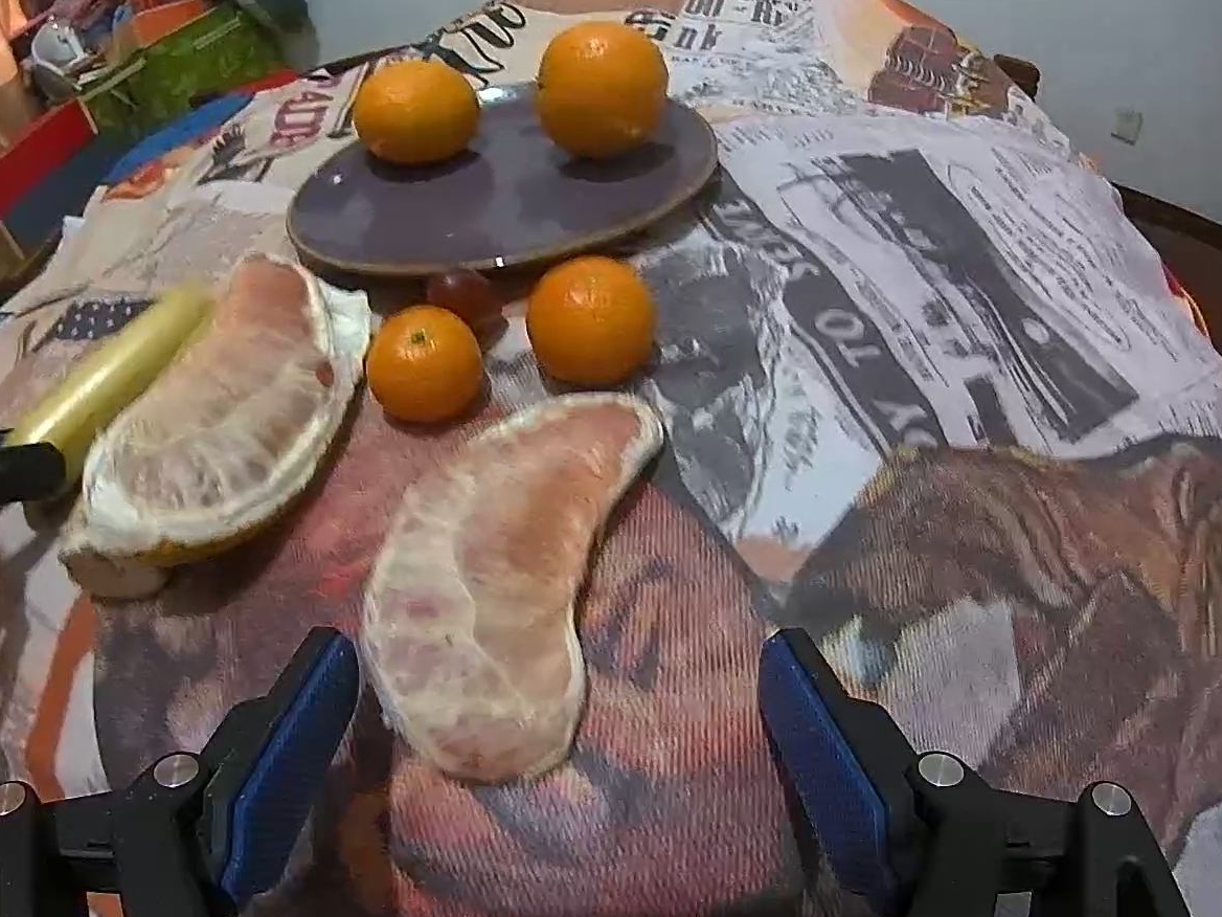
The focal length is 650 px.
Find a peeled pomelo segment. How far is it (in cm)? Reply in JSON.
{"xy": [468, 622], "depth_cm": 12.2}
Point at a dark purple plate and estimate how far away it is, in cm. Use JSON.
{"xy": [514, 201], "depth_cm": 26.4}
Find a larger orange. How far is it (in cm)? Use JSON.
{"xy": [602, 88], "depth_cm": 23.5}
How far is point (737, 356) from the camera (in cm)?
18.2
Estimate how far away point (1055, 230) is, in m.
0.23
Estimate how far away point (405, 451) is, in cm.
18.1
